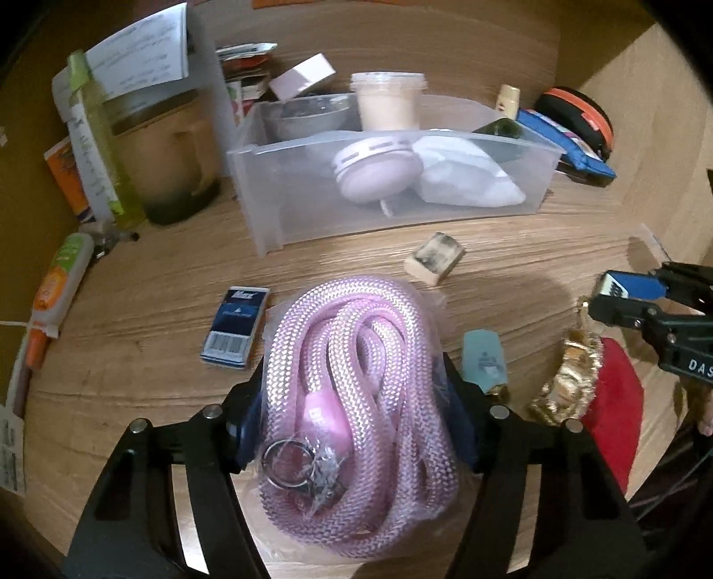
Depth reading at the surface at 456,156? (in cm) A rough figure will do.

roughly 16 cm

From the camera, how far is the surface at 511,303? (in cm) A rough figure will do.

roughly 15 cm

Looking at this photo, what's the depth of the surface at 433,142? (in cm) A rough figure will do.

roughly 14 cm

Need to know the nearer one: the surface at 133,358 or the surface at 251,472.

the surface at 251,472

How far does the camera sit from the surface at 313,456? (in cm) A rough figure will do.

roughly 8 cm

